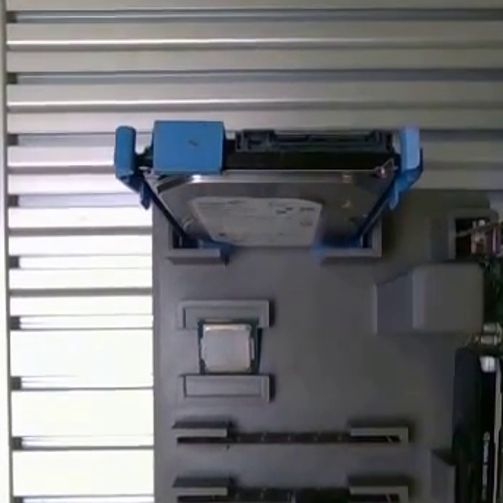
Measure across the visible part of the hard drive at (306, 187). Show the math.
Physical span ≈ 11.4 cm
Endpoints: (132, 187), (408, 187)
Span in pixels = 408 - 132 = 276 px
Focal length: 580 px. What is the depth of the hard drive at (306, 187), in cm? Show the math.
Distance from the camera = focal length × physical span / span in pixels = 580 × 11.4 / 276 = 24.0 cm
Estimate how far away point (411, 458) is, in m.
0.37
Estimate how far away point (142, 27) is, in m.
0.38
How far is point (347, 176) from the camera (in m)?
0.23
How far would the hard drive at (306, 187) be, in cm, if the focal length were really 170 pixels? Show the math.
Distance from the camera = focal length × physical span / span in pixels = 170 × 11.4 / 276 = 7.0 cm
